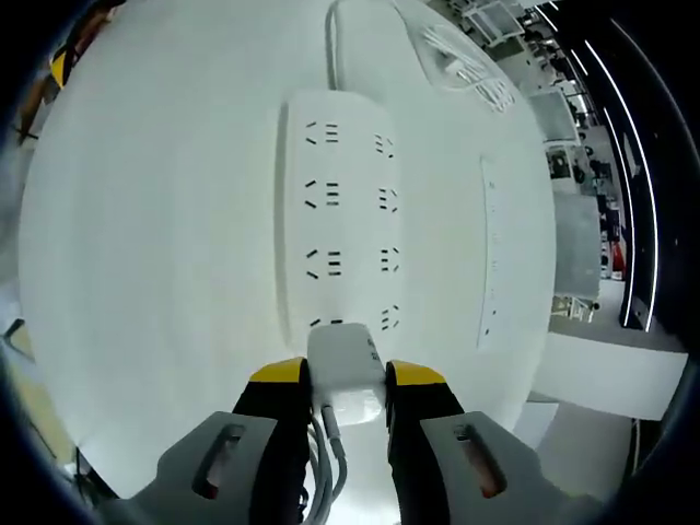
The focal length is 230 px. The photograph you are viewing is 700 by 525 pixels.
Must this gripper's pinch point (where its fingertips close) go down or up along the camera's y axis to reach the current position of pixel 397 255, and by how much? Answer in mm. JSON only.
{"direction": "up", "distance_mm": 61}

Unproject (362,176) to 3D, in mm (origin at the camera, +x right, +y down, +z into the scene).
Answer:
(9, -59, 152)

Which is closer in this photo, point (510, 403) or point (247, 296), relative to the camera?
point (247, 296)

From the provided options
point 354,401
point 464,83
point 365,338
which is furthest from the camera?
point 464,83

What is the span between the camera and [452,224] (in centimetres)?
24.6

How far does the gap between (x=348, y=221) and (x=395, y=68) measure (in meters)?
0.222

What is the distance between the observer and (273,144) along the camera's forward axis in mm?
151

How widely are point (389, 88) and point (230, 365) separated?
304 millimetres

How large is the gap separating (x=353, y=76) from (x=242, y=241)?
0.192 m

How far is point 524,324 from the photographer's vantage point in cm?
40.6

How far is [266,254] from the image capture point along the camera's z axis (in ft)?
0.505

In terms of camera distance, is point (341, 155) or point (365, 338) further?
point (341, 155)

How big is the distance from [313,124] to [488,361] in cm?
42.1

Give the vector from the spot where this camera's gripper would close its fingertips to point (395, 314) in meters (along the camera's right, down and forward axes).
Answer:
(0.025, -0.015, 0.048)

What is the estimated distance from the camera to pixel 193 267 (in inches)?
5.10

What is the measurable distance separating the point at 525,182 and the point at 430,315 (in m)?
0.418

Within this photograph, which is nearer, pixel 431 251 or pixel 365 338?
pixel 365 338

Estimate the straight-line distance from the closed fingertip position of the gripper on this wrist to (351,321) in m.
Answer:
0.030

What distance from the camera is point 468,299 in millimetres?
270

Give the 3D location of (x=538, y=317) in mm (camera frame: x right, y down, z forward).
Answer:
(535, 156, 478)

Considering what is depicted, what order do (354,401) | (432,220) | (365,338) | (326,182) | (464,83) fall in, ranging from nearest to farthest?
1. (354,401)
2. (365,338)
3. (326,182)
4. (432,220)
5. (464,83)

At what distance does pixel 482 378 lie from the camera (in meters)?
0.322

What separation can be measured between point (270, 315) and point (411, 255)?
0.452 feet

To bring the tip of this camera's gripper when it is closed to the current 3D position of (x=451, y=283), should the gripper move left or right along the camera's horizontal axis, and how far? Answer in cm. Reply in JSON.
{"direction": "right", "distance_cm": 10.7}

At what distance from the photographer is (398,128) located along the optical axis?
0.205m

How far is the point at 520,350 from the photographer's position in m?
0.415

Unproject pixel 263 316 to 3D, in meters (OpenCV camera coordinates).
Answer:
(-0.061, 0.039, 0.154)
